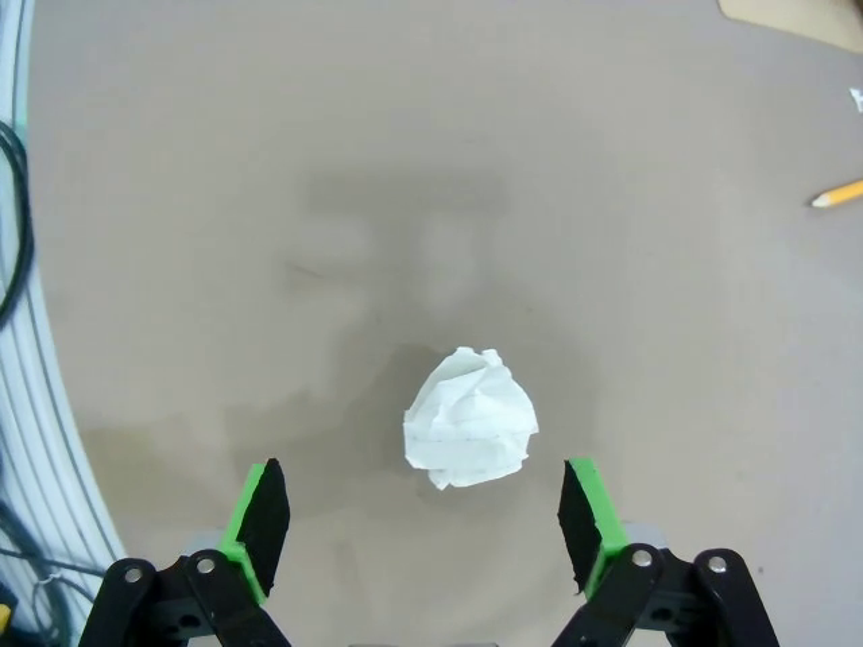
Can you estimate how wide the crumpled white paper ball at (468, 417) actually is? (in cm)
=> 4.6cm
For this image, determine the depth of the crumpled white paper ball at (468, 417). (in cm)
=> 15.9cm.
